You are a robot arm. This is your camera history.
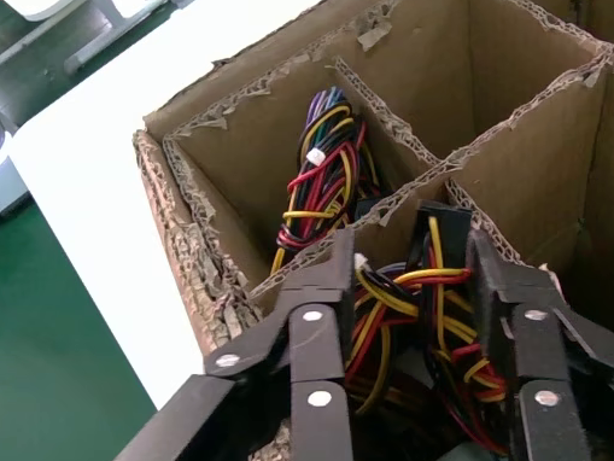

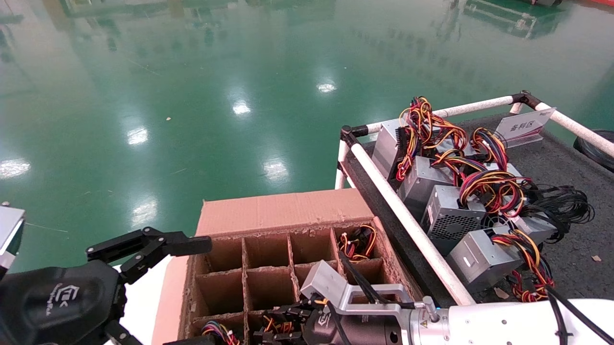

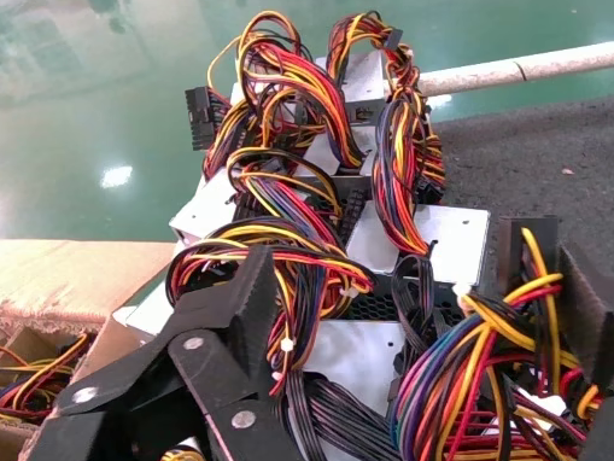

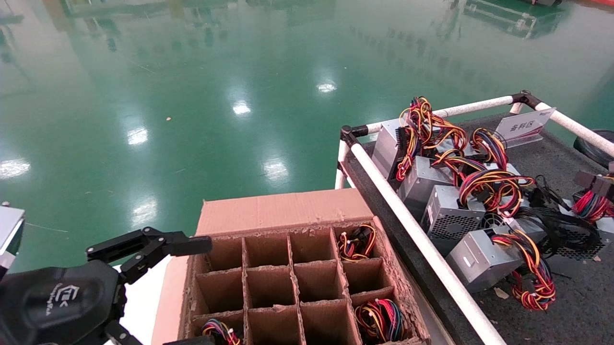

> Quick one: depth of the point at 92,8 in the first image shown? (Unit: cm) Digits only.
231.1
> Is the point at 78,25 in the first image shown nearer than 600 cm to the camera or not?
yes
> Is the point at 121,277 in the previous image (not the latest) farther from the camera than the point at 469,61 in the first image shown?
yes
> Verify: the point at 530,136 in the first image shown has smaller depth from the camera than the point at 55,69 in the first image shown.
yes
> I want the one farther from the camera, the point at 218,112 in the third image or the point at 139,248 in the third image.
point at 139,248 in the third image
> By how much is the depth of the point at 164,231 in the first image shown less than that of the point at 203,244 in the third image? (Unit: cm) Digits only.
7.3
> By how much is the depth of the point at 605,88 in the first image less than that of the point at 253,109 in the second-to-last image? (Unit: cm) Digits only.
23.4
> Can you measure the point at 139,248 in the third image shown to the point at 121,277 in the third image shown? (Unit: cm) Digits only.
5.1
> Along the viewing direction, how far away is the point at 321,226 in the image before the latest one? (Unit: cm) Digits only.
31.2
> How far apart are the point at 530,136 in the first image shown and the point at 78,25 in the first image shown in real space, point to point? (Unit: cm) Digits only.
245.4
